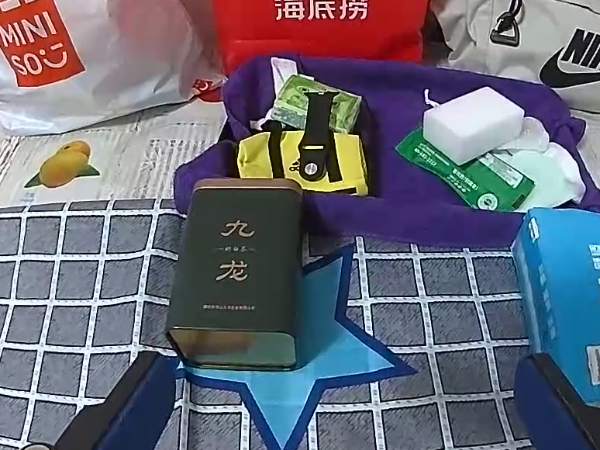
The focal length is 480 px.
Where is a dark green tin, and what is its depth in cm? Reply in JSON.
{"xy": [237, 280], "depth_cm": 28.1}
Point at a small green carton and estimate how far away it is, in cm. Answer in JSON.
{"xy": [291, 101], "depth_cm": 42.1}
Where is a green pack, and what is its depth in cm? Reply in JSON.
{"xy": [466, 175], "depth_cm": 40.9}
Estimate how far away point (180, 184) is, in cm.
34.2
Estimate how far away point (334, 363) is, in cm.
31.5
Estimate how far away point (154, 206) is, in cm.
37.3
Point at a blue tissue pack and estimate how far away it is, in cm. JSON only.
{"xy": [590, 311], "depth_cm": 27.9}
